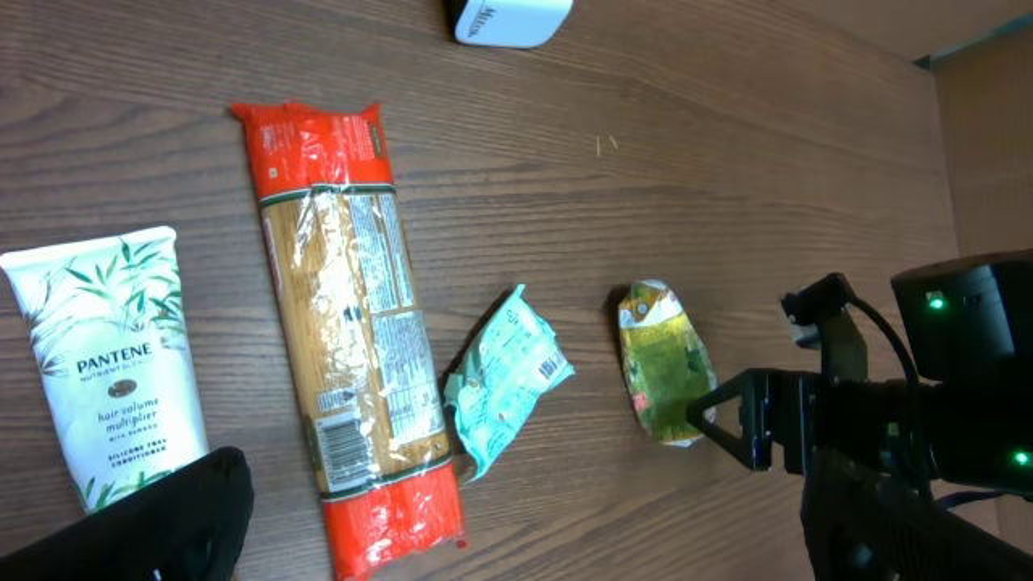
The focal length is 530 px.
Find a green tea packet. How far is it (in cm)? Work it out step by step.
Location: (669, 372)
Opposite edges: (638, 283), (691, 442)
Size in the image = sqrt((691 - 638)^2 + (442 - 283)^2) = 168 px
Real size: about 13.8 cm
Depth = focal length * real size / size in the image = 530 * 13.8 / 168 = 43.5 cm
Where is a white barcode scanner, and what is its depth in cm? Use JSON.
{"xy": [496, 23], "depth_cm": 39.8}
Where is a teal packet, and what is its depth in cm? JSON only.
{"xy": [514, 365], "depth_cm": 37.6}
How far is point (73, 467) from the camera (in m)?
0.256
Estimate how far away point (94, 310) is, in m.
0.268
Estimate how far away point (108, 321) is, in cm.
26.9
